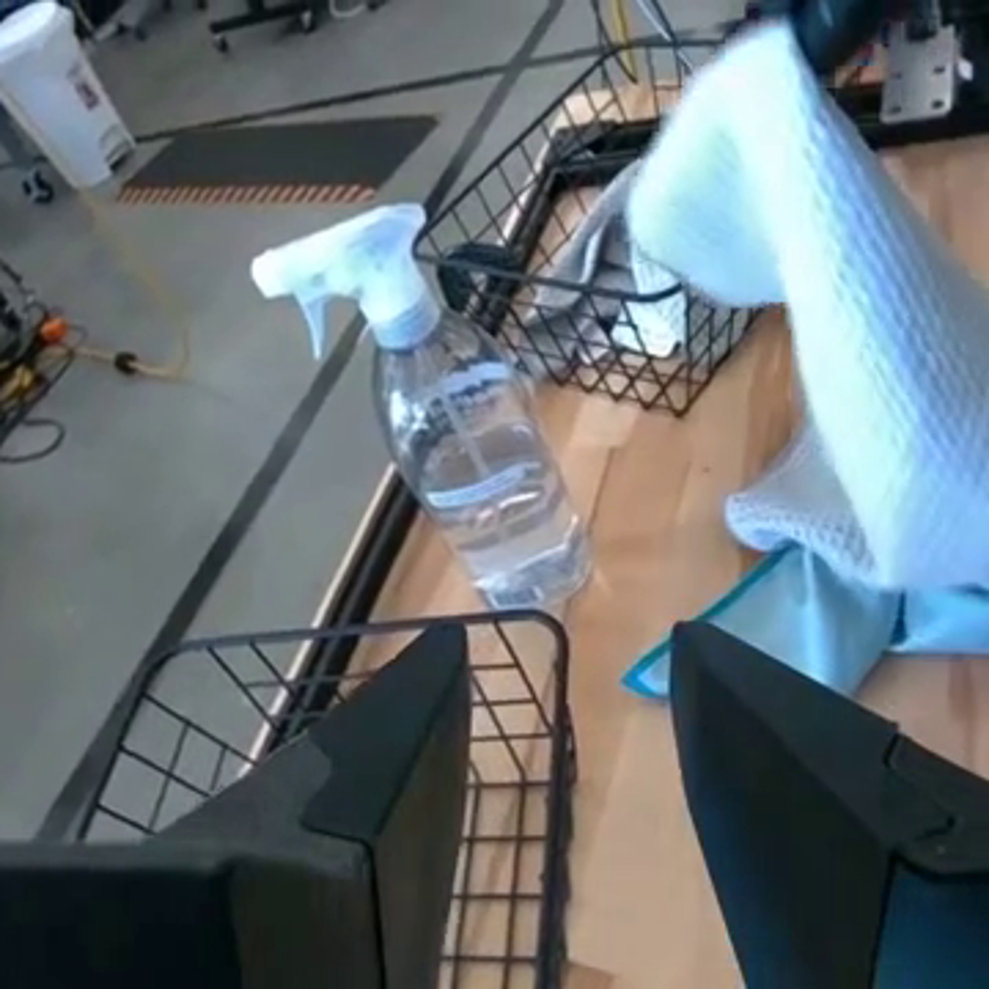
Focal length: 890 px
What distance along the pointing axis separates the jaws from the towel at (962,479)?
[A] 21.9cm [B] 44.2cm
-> A
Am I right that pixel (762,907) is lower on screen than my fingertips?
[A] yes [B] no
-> A
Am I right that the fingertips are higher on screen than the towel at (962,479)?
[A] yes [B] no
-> B
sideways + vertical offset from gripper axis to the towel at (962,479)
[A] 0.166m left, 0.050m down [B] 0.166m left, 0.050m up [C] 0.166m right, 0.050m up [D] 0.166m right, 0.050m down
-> D
